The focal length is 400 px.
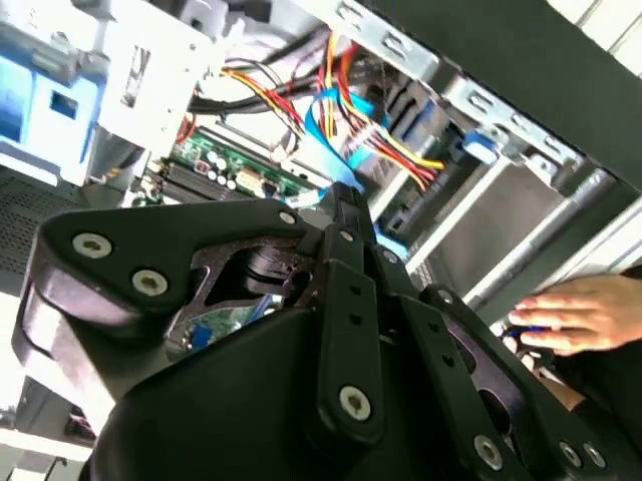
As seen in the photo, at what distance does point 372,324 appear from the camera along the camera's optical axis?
8.6cm

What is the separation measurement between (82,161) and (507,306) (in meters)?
0.253

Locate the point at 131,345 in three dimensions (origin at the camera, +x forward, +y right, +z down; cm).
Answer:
(7.0, -3.3, 1.9)

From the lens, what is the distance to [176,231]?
8.6 centimetres

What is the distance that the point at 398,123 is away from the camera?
26.2cm

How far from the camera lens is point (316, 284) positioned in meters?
0.099

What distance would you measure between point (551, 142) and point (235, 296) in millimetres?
170

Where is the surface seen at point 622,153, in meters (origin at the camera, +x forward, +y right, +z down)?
(0.190, 0.146, -0.041)

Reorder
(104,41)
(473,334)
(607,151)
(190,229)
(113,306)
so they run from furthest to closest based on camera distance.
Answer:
(607,151) → (104,41) → (473,334) → (190,229) → (113,306)

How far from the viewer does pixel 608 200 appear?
205 mm

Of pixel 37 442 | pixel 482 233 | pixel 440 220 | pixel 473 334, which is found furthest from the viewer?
pixel 37 442

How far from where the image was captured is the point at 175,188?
1.194 ft

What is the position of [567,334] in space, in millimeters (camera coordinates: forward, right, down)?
(452, 285, 110)

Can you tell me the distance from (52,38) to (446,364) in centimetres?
19.4

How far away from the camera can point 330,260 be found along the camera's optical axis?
0.351 ft

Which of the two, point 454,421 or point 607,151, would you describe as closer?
point 454,421

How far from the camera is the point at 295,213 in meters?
0.124

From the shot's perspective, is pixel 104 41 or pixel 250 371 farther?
pixel 104 41

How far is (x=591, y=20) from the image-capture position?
0.317 metres

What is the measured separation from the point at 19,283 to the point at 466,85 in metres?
0.295

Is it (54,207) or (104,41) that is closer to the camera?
(104,41)

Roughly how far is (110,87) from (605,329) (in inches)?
20.22

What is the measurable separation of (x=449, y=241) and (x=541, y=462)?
0.864 feet
